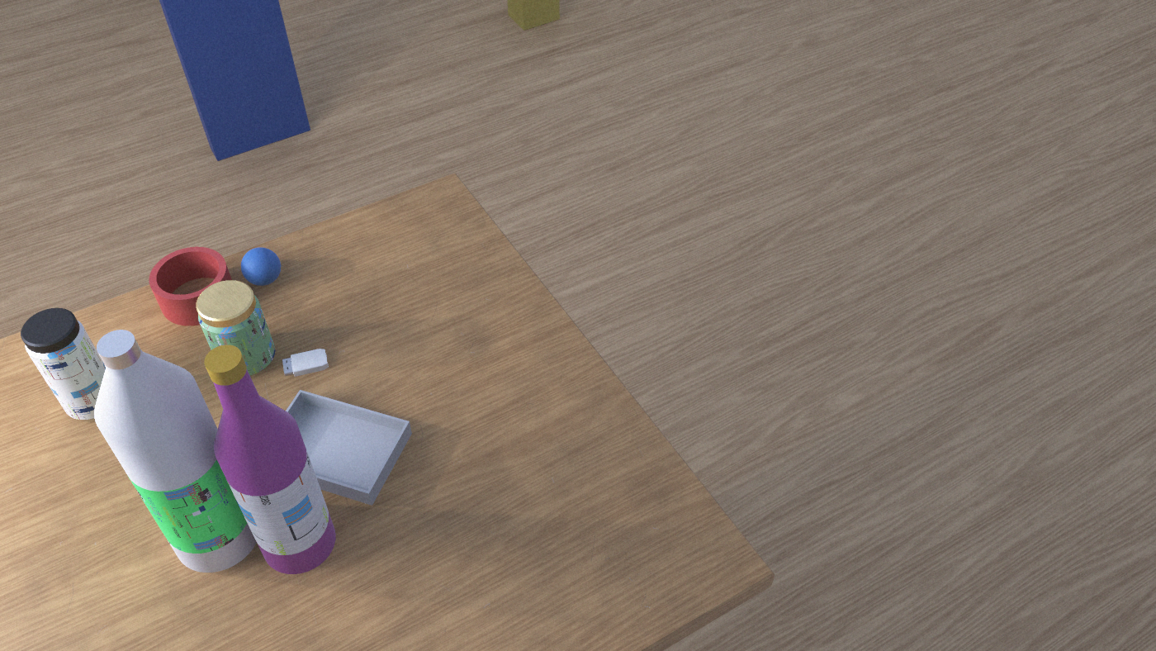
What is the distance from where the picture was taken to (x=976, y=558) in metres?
1.82

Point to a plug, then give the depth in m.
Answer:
(305, 363), 1.192 m

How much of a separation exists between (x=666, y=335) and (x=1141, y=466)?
980mm

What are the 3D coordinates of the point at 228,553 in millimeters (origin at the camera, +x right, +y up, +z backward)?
(-355, -231, -1006)

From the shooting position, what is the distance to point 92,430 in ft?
3.73

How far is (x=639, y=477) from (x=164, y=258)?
664 millimetres

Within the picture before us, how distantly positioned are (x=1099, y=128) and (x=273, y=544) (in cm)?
252.9

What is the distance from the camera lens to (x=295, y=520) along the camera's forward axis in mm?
952

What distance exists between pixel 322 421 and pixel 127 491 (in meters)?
0.22

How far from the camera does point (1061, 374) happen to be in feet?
6.93

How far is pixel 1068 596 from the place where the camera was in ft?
5.82

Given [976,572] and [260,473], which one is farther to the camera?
[976,572]

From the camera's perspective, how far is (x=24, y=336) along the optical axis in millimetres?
1054

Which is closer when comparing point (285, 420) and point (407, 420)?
point (285, 420)

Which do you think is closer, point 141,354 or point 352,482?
point 141,354

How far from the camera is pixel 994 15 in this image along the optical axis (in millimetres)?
3057

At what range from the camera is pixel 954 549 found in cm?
183.6

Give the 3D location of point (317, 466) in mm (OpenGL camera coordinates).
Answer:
(-290, -157, -1102)
